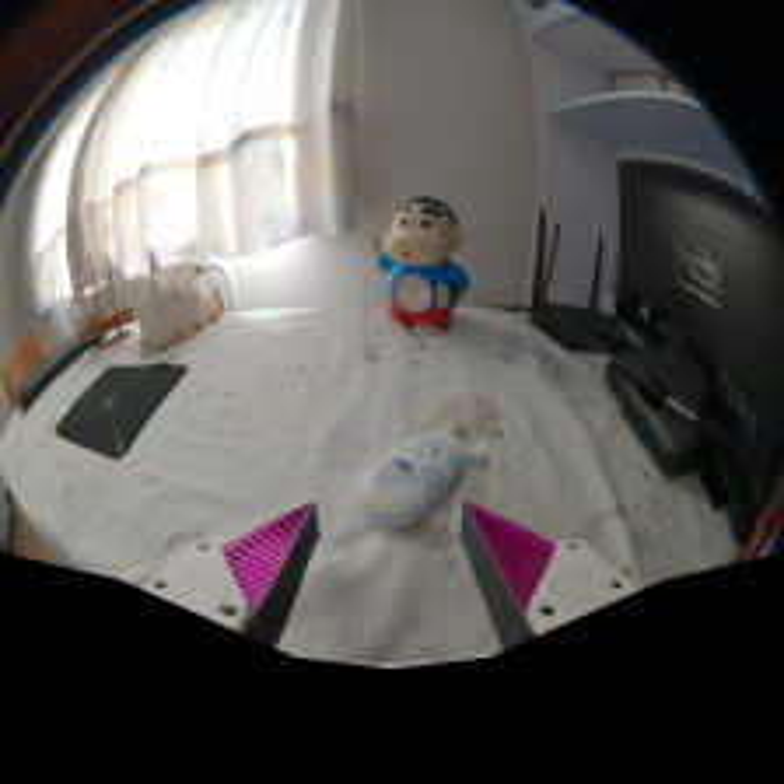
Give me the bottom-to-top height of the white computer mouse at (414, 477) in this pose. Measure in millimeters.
18 mm
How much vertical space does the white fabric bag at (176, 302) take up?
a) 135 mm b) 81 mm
a) 135 mm
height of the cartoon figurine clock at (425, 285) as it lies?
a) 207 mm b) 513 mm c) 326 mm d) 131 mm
a) 207 mm
